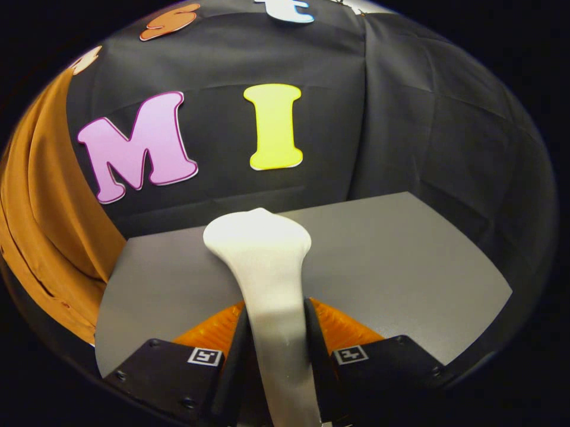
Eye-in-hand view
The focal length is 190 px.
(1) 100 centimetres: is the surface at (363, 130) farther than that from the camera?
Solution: no
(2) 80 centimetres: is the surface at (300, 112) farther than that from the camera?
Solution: no
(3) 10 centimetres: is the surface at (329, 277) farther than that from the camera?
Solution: yes
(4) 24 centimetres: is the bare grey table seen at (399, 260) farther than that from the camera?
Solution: no
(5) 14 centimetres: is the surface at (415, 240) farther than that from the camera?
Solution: yes
